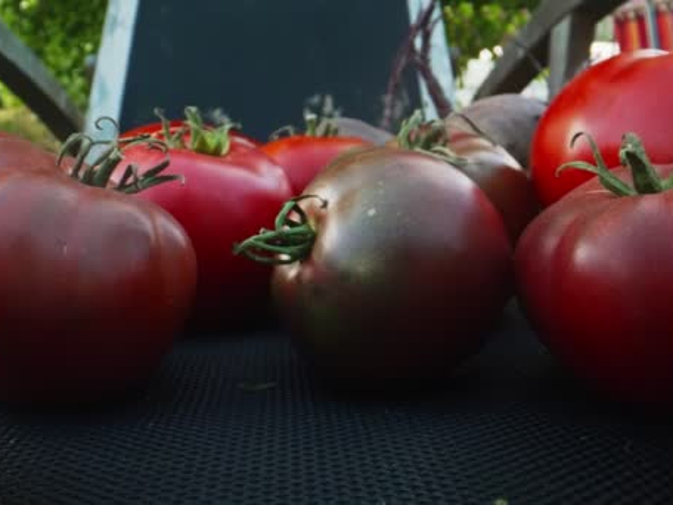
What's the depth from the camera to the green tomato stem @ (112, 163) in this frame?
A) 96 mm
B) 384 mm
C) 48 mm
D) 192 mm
B
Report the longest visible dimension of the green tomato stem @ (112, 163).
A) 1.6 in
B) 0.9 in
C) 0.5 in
A
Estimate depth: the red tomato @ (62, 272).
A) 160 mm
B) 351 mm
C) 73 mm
B
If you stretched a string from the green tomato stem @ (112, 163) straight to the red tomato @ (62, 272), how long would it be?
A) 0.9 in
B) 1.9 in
B
